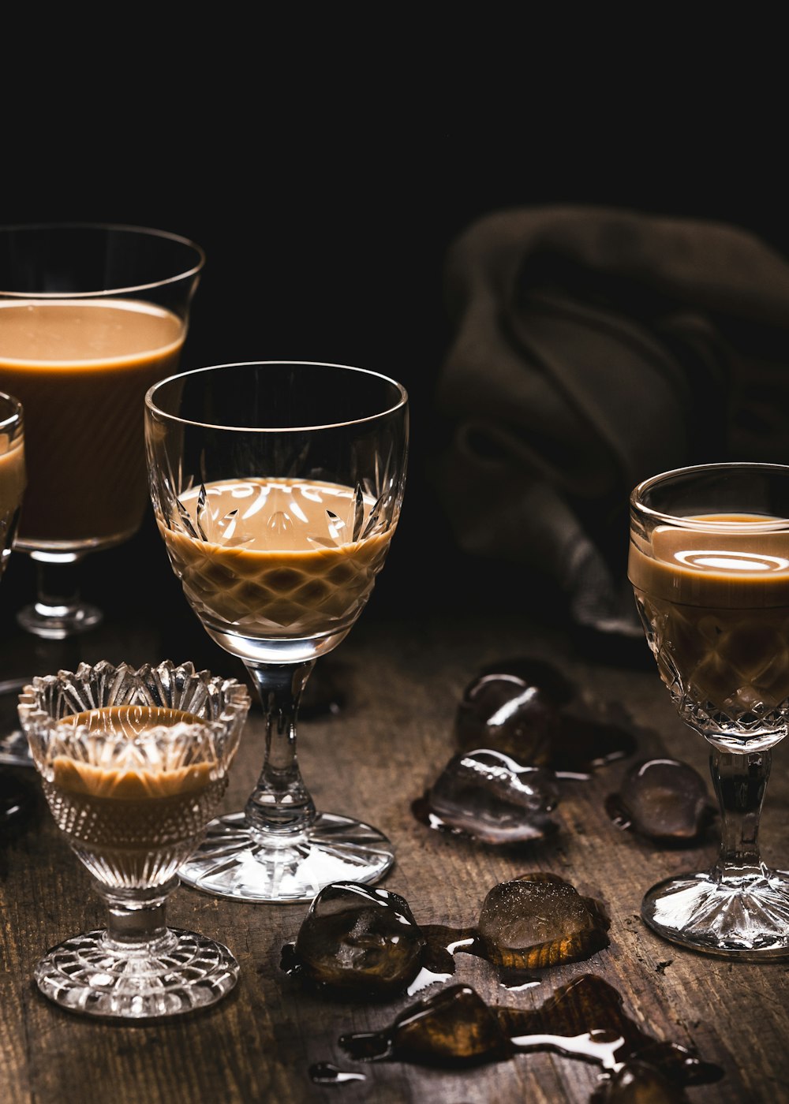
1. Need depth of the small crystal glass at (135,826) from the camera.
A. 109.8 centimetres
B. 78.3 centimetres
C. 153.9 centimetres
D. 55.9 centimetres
D. 55.9 centimetres
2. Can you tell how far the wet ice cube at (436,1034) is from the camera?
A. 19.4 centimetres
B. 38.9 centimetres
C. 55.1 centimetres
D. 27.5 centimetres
C. 55.1 centimetres
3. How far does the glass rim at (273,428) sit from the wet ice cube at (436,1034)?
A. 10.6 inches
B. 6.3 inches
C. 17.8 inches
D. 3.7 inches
B. 6.3 inches
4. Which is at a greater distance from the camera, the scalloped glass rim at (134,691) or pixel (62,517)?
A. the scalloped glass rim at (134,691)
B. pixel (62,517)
B. pixel (62,517)
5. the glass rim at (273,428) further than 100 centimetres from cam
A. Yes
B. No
B. No
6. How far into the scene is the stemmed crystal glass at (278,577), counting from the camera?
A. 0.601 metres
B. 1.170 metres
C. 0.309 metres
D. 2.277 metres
A. 0.601 metres
